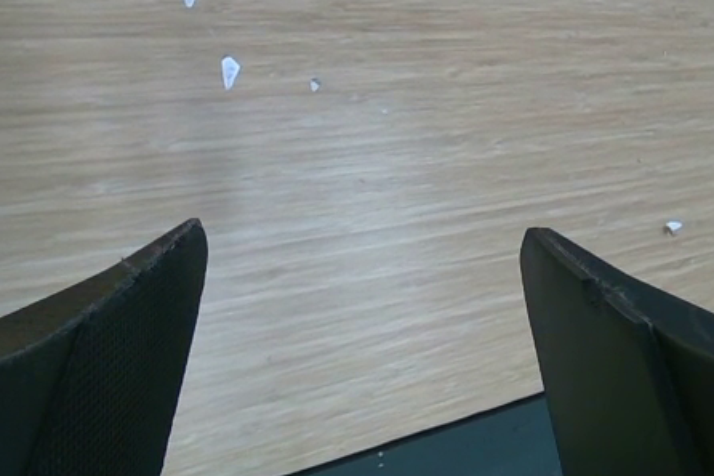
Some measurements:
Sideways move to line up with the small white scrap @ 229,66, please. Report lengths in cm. left: 7.5 cm
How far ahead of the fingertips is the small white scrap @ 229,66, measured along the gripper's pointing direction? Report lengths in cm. 16.4 cm
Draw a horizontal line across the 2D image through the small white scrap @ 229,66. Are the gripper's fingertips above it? no
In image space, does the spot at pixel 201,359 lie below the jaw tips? yes
